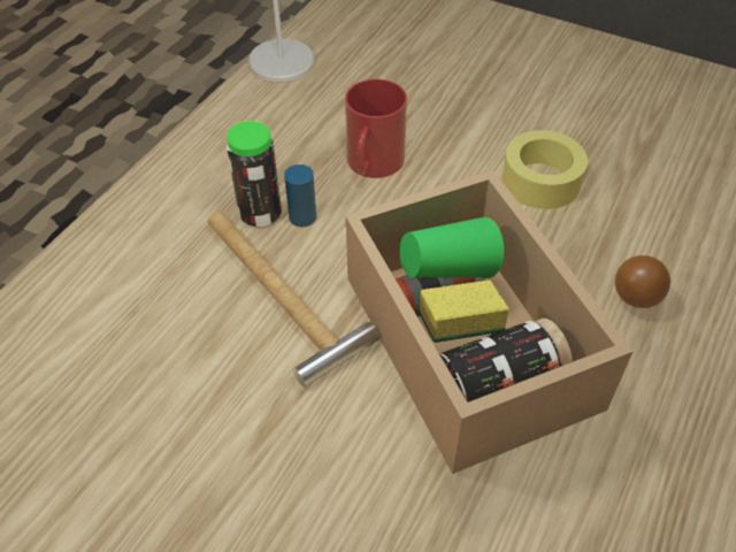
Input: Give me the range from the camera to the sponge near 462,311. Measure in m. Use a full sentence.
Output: The sponge near 462,311 appears at a camera distance of 0.878 m.
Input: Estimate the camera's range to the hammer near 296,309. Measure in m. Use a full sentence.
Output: Relative to the camera, the hammer near 296,309 sits at a depth of 0.989 m.
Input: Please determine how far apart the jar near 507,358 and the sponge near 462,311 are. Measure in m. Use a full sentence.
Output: Between the jar near 507,358 and the sponge near 462,311, the distance is 0.070 m.
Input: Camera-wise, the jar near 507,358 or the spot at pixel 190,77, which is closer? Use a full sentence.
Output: Between the jar near 507,358 and the spot at pixel 190,77, the one that comes first in depth is the jar near 507,358.
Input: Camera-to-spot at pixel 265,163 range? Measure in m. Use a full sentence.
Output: Measured from the camera, the spot at pixel 265,163 is 1.026 m away.
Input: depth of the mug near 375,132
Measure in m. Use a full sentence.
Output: Seen from the camera, the mug near 375,132 lies at a depth of 1.109 m.
